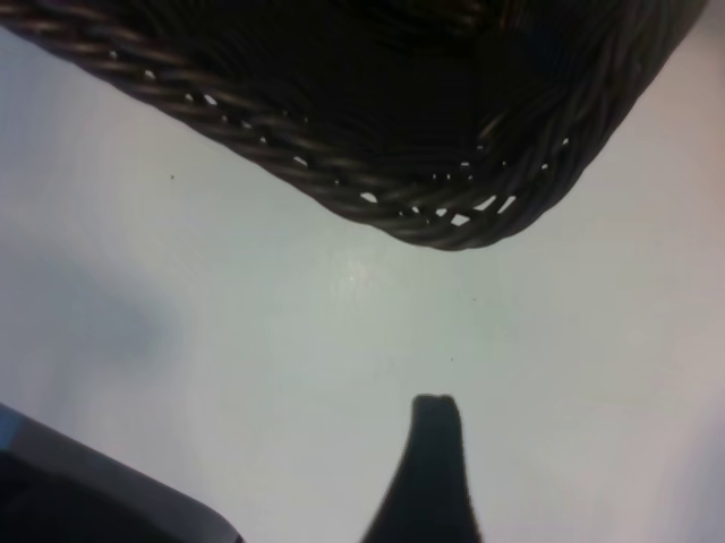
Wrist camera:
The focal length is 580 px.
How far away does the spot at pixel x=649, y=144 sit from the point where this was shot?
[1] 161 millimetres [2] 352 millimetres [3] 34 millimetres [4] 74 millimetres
1
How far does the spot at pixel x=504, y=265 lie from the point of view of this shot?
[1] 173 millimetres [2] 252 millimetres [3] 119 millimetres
1
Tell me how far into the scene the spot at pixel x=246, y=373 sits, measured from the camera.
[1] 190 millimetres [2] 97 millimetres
1
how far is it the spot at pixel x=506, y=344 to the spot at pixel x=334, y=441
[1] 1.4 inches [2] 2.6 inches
2
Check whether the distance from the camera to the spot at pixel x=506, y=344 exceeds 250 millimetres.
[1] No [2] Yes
1
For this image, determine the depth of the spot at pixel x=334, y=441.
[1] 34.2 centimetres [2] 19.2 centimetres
2
